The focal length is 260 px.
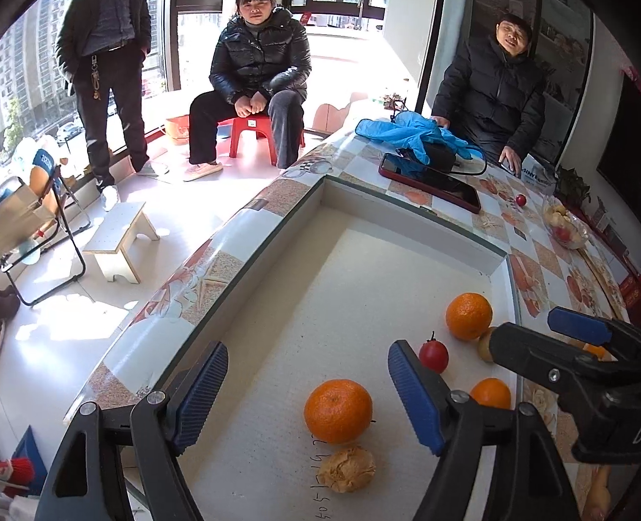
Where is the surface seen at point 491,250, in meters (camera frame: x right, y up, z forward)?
(0.172, 0.012, 0.221)

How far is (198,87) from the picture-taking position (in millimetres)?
1295

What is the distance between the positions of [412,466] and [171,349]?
0.173m

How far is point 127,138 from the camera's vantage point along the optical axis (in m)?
1.051

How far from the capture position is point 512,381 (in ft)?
0.447

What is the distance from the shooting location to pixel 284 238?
202 mm

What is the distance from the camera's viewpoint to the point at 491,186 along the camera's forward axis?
1.336 ft

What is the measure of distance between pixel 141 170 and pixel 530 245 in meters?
1.779

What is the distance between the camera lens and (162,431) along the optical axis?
0.051m

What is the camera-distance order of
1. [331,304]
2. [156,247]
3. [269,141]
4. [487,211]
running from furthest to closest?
[269,141], [156,247], [487,211], [331,304]

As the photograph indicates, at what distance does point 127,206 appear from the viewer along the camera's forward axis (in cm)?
78.7

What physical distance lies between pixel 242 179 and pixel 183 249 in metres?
0.554

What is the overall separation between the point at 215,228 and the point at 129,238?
0.371 meters

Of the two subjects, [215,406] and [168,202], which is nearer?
[215,406]

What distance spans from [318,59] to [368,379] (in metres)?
1.713

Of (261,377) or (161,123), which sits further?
(161,123)

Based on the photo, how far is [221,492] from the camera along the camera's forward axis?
91 mm

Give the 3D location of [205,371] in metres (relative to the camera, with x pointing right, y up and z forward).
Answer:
(-0.042, -0.040, 0.082)

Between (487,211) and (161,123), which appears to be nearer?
(487,211)

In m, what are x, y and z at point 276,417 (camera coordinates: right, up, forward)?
(-0.024, -0.089, 0.128)

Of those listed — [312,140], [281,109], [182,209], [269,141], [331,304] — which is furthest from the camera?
[312,140]

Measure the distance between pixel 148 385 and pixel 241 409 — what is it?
0.211 ft

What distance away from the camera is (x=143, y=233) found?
0.881 metres
